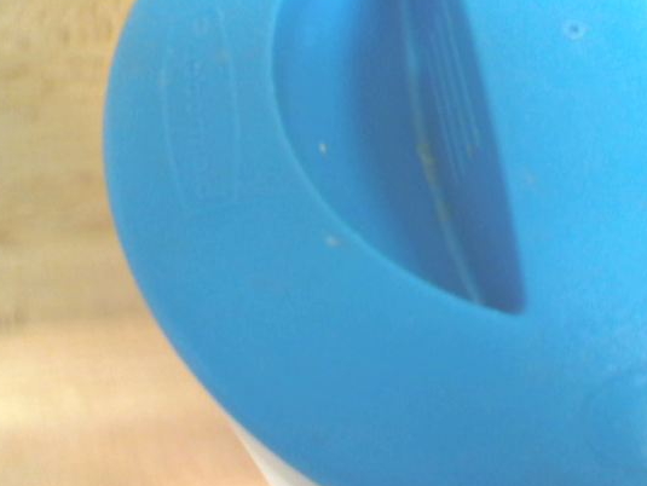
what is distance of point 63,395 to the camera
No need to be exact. Point 63,395 is at a depth of 42 centimetres.
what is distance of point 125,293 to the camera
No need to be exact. Point 125,293 is at a depth of 45 centimetres.
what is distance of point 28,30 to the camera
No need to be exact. Point 28,30 is at a depth of 53 centimetres.
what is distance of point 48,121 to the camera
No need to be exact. Point 48,121 is at a depth of 50 centimetres.
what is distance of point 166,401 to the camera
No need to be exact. Point 166,401 is at a depth of 42 centimetres.
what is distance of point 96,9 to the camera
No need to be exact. Point 96,9 is at a depth of 53 centimetres.
